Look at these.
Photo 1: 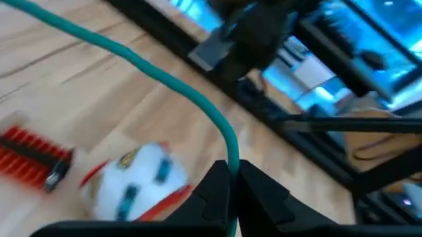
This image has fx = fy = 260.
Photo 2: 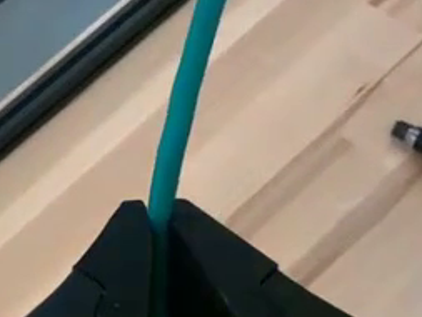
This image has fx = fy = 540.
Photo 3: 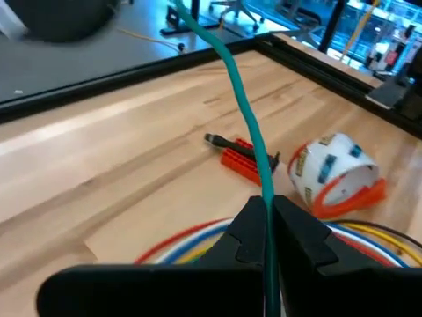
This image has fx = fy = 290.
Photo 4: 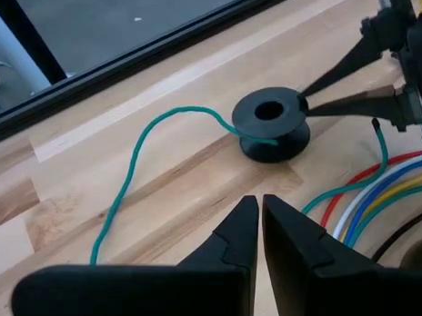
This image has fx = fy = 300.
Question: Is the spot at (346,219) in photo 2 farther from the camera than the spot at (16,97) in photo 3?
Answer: no

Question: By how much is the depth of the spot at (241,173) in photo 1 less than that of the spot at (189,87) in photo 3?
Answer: 16.1 inches

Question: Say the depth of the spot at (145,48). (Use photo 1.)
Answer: 18.0 inches

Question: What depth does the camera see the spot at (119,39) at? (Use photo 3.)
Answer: 98.2 inches

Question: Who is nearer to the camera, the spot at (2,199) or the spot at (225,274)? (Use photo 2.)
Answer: the spot at (225,274)

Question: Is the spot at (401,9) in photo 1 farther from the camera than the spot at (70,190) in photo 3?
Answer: yes

